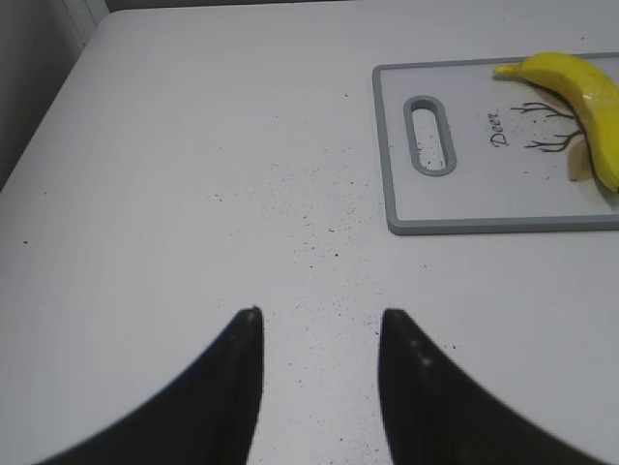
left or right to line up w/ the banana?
Right.

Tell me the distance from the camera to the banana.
Roughly 44.2 cm.

